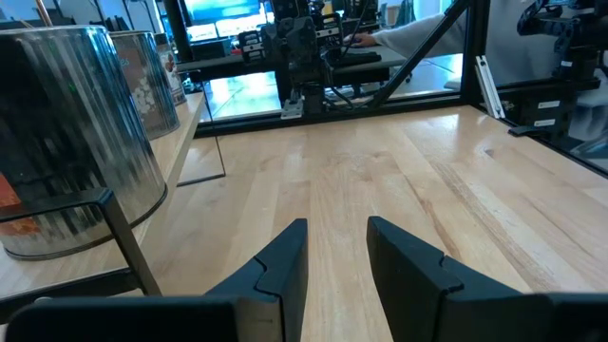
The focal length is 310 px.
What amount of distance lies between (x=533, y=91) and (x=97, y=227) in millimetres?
886

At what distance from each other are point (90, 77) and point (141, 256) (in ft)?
0.26

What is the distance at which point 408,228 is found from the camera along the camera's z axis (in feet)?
1.17

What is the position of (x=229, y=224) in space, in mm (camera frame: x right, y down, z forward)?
(-103, 68, 411)

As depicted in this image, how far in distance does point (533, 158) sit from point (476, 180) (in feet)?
0.39

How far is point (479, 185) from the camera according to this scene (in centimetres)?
41.8

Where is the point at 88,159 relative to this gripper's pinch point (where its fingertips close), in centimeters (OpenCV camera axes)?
(-10.1, -2.5, 1.8)

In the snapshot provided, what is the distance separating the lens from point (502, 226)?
338 mm

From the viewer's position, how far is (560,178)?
1.342 ft

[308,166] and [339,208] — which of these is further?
[308,166]

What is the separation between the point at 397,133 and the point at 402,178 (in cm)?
18.7

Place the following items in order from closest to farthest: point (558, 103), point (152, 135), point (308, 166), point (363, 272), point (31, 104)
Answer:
1. point (31, 104)
2. point (152, 135)
3. point (363, 272)
4. point (308, 166)
5. point (558, 103)

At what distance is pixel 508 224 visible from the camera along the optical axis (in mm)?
340

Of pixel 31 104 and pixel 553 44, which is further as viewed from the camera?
pixel 553 44

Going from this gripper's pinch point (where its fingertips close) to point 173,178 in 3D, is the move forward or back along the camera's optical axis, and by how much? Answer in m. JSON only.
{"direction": "forward", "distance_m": 0.105}

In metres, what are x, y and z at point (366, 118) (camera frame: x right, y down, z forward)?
(0.142, -0.133, 0.735)

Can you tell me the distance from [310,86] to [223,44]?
19.69 inches

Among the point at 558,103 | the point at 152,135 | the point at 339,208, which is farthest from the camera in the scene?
the point at 558,103

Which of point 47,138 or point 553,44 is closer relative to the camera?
point 47,138

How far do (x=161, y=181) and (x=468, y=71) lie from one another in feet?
2.39

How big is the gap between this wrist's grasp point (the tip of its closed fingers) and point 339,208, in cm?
30.5

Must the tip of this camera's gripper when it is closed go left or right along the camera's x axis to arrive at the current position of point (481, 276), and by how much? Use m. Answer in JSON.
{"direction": "right", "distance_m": 0.026}

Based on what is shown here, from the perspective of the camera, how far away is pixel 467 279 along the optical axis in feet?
0.20

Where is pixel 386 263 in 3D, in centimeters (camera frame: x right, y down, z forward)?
(2.2, 2.5, 8.6)

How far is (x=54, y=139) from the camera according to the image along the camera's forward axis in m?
0.12

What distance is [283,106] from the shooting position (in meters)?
0.84

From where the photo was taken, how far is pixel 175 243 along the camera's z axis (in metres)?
0.39
